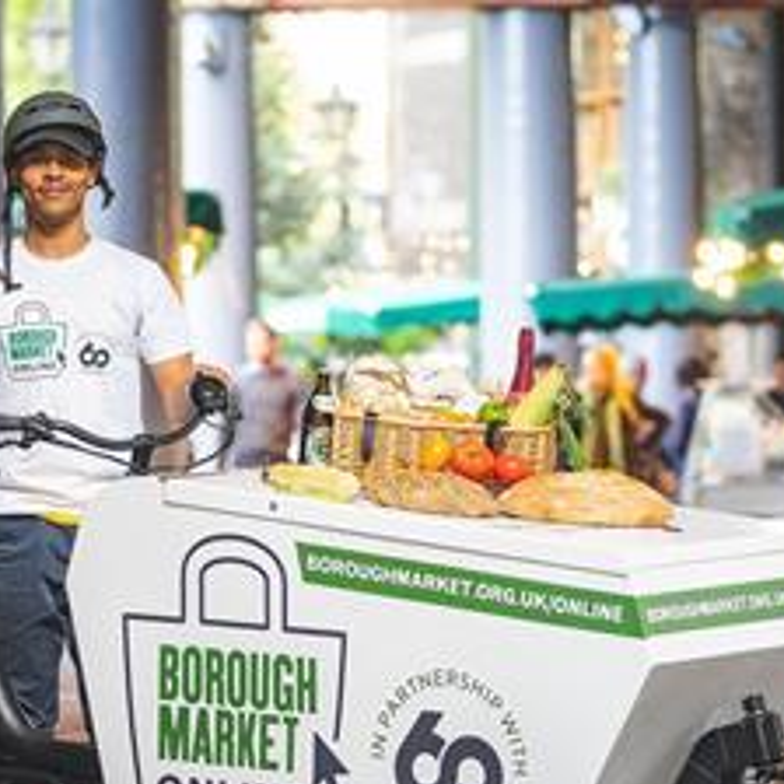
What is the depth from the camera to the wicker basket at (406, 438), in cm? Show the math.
Opposite edges: (331, 425), (483, 436)
Actual size across the line of sight ≈ 30.0 cm
Size in the image = sqrt((483 - 331)^2 + (436 - 425)^2) = 152 px
Focal length ≈ 3690 px
Distance = focal length * actual size / size in the image = 3690 * 30.0 / 152 = 728.3 cm
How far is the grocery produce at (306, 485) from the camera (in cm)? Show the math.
Opposite edges: (264, 472), (361, 488)
Actual size across the line of sight ≈ 18.9 cm
Size in the image = sqrt((361 - 264)^2 + (488 - 472)^2) = 98 px
Distance = focal length * actual size / size in the image = 3690 * 18.9 / 98 = 711.6 cm
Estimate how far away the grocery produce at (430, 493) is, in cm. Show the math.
Opposite edges: (361, 484), (496, 500)
Actual size across the line of sight ≈ 25.7 cm
Size in the image = sqrt((496 - 361)^2 + (500 - 484)^2) = 136 px
Distance = focal length * actual size / size in the image = 3690 * 25.7 / 136 = 697.3 cm
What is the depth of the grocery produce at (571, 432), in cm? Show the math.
Opposite edges: (569, 384), (571, 470)
Actual size across the line of sight ≈ 17.4 cm
Size in the image = sqrt((571 - 569)^2 + (470 - 384)^2) = 86 px
Distance = focal length * actual size / size in the image = 3690 * 17.4 / 86 = 746.6 cm
